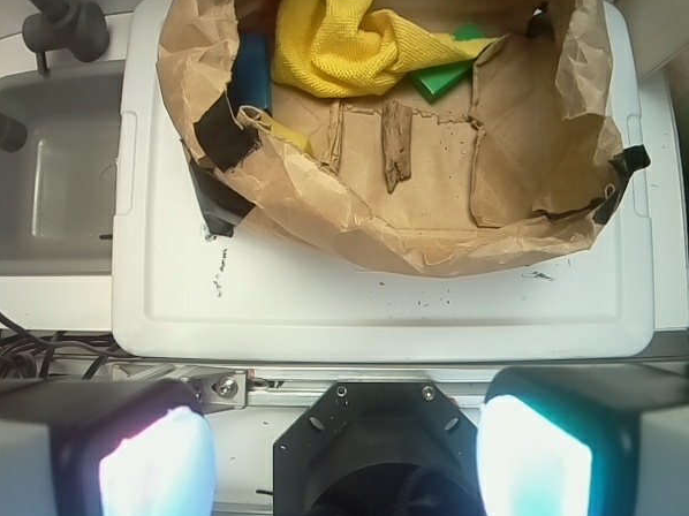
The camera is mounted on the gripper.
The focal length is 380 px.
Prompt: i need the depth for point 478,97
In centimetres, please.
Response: 28.4 cm

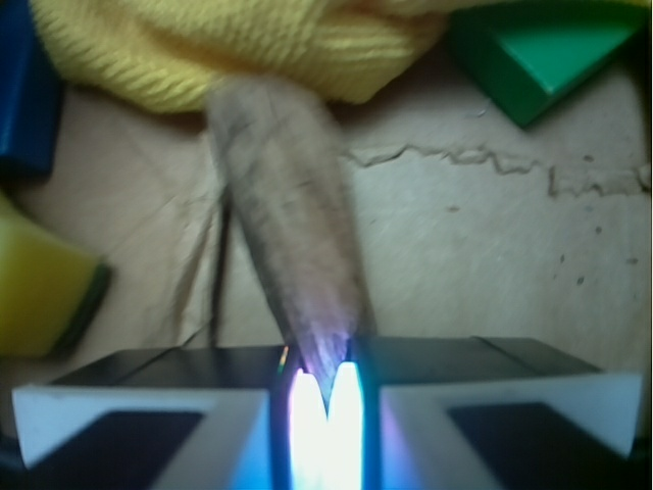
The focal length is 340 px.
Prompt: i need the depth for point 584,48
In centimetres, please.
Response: 6.1 cm

